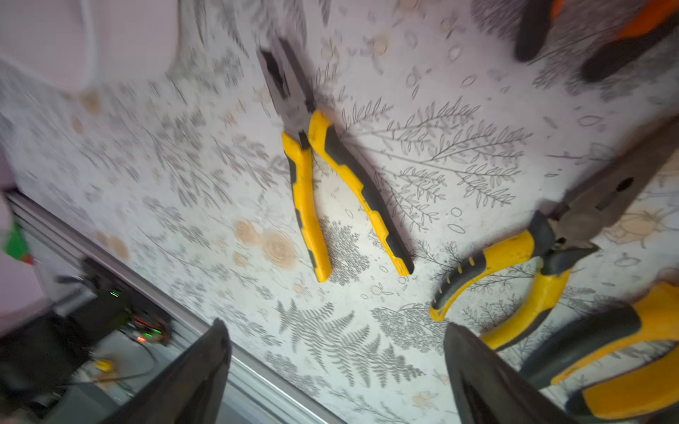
### In standard image coordinates, is the x value of the yellow-and-black pliers seen at (557,236) greater than half the image width?
yes

### Would the yellow-and-black pliers seen at (557,236) have a bigger row number than the yellow-handled pliers seen at (309,131) in an image array where row 0 is the top?
yes

### Reading the image from right to left, which do you come to first, the yellow-and-black pliers seen at (557,236) or the yellow-handled pliers seen at (309,131)?
the yellow-and-black pliers

